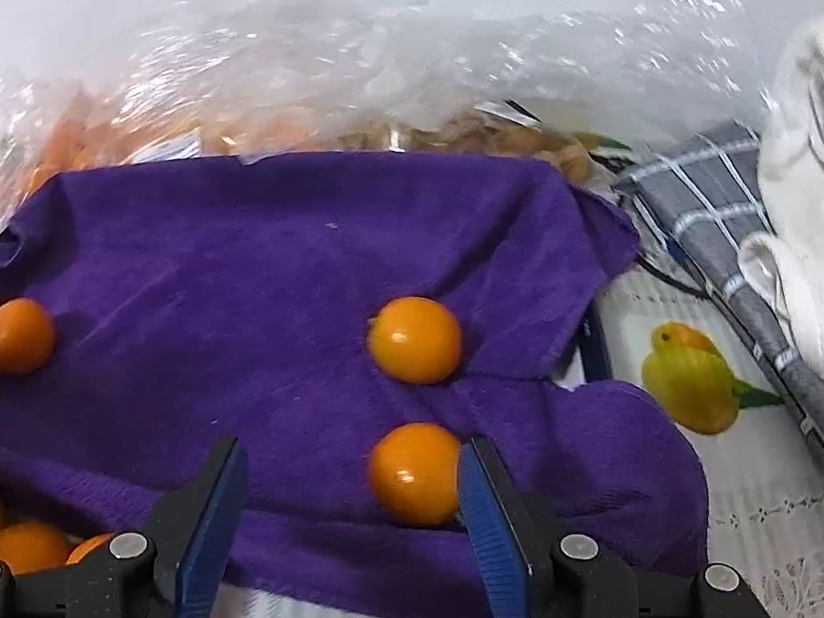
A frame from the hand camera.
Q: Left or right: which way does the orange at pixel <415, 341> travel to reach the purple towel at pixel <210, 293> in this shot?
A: left
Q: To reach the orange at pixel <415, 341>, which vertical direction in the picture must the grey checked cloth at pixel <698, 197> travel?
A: down
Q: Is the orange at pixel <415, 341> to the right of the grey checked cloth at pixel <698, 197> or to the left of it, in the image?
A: left
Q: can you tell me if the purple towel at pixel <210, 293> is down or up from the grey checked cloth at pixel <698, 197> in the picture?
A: down
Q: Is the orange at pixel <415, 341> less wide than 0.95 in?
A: no
